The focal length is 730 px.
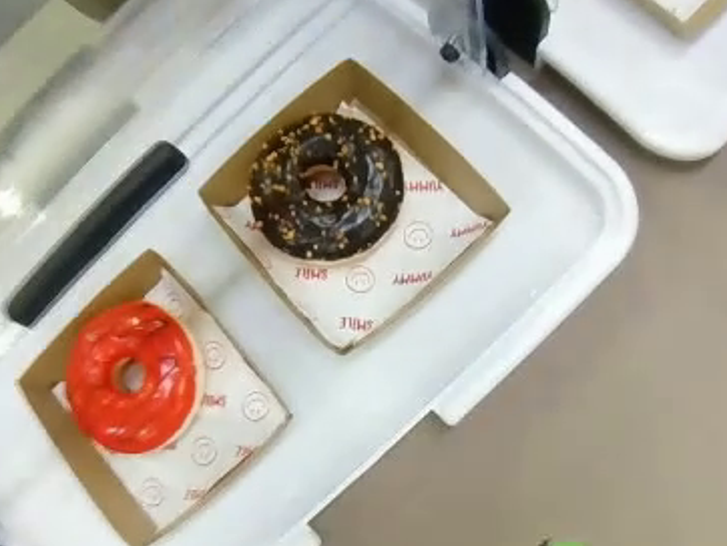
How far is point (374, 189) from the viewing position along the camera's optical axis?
0.425 metres

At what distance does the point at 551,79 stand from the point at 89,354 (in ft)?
1.117

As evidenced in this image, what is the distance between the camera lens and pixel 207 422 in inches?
17.19

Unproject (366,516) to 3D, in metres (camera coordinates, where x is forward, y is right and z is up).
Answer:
(0.417, 0.004, -0.145)

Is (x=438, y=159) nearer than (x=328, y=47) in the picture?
Yes

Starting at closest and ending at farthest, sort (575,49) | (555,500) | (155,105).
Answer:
1. (155,105)
2. (555,500)
3. (575,49)

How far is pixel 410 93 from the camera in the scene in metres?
0.451

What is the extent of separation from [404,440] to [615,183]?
198mm

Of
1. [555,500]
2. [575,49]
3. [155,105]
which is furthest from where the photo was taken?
[575,49]

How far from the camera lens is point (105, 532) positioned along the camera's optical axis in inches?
16.87

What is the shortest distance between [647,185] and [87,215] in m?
0.335

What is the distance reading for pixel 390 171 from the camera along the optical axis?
1.400 ft

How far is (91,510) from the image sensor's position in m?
0.433

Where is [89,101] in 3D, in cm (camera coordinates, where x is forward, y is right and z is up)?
(29.2, -11.5, 7.6)

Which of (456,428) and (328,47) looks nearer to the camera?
(456,428)

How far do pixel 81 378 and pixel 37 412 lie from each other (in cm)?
4.3

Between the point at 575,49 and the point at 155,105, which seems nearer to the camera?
the point at 155,105

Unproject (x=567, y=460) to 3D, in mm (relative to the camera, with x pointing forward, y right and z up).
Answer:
(410, 123, -108)

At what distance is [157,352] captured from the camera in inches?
16.38

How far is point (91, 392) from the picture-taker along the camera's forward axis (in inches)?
16.25

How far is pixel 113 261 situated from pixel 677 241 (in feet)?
1.200

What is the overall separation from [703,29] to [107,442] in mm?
472

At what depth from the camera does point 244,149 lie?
0.437 metres
